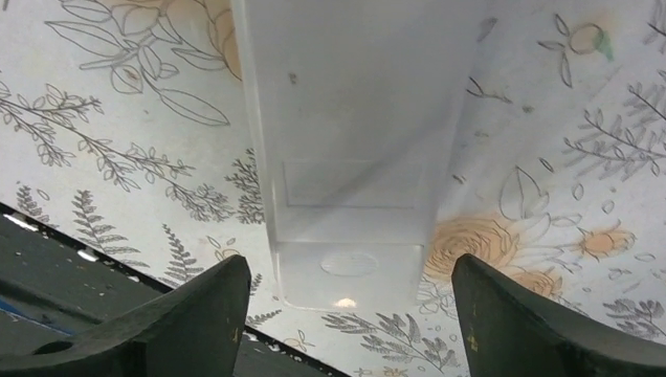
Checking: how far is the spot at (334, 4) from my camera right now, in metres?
From the lens, the spot at (334, 4) is about 0.094 metres away.
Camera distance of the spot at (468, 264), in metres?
The depth of the spot at (468, 264) is 0.131 metres.
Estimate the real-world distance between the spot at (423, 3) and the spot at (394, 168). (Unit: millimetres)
The estimated distance from the spot at (394, 168) to the spot at (423, 3) is 44 millimetres.
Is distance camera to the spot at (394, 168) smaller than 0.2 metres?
yes
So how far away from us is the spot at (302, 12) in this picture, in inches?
The distance from the camera to the spot at (302, 12) is 3.7 inches.
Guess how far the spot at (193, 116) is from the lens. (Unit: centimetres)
The estimated depth of the spot at (193, 116) from the camera is 13.6 centimetres.
